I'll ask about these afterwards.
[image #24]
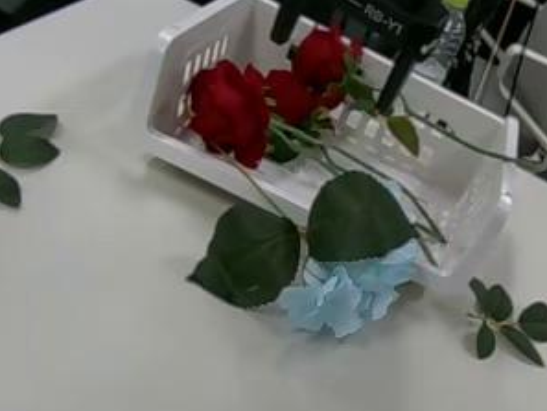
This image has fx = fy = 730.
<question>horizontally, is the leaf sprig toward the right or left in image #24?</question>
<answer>right</answer>
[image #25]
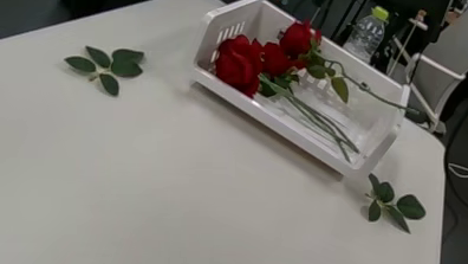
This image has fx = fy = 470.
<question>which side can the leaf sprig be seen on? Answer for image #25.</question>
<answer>left</answer>
